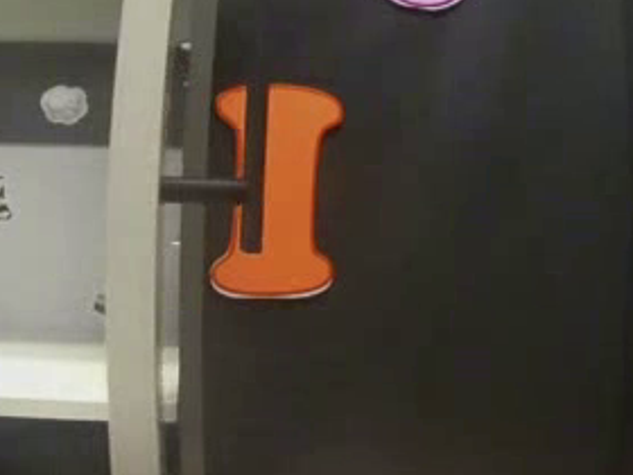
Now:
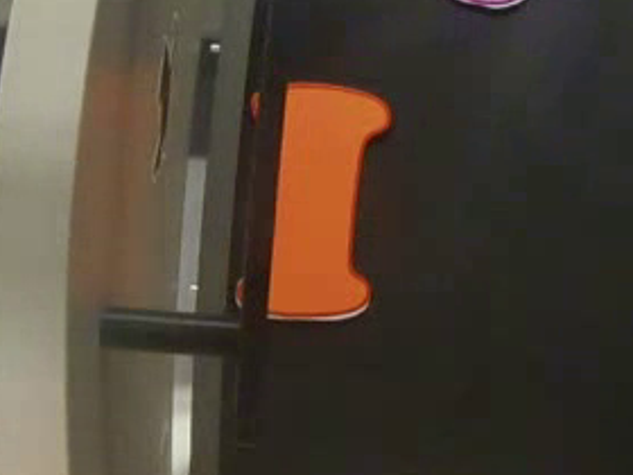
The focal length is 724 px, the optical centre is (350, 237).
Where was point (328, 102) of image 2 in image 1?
[286, 100]
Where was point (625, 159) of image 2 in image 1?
[560, 141]
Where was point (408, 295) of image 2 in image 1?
[366, 271]
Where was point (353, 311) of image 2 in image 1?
[318, 288]
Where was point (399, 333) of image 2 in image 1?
[359, 306]
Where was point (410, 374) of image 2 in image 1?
[374, 344]
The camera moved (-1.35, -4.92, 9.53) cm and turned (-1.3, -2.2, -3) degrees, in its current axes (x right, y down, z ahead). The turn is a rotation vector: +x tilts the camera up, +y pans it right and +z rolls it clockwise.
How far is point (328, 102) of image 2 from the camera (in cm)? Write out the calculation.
In image 1: (286, 100)
Lens distortion: too large to triangulate
Depth by eye: about 84.9 cm
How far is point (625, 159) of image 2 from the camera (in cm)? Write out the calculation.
In image 1: (560, 141)
Lens distortion: too large to triangulate
Depth by eye: about 98.6 cm
